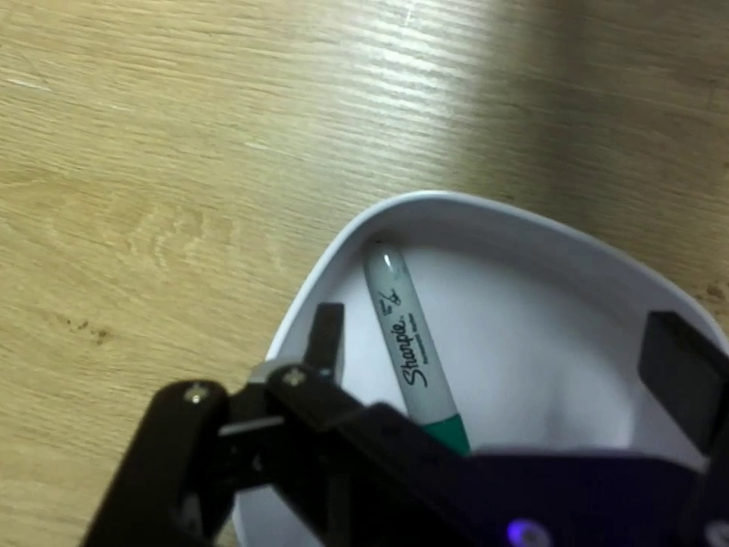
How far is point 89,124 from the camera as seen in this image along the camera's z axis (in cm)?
28.4

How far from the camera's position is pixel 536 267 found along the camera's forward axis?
26.6 centimetres

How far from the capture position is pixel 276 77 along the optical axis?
0.280 m

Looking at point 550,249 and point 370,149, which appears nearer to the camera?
point 550,249

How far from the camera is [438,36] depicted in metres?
0.279

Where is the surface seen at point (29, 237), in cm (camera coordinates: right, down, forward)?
(-17.0, -1.8, 28.7)

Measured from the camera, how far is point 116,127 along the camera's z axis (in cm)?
28.3

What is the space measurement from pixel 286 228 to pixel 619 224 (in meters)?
0.169

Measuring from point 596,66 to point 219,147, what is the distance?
195 millimetres

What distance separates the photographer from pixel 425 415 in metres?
0.262

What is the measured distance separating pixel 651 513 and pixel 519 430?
20.3cm

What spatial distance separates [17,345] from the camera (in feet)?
0.945

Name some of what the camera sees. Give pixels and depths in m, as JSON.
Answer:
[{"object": "pen", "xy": [412, 342], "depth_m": 0.264}, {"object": "bowl", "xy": [541, 320], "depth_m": 0.275}]

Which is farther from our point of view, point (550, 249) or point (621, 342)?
point (621, 342)

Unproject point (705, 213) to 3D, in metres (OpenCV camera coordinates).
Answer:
(0.173, -0.030, 0.279)

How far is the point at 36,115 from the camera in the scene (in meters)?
0.285

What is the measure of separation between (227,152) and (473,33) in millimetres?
137
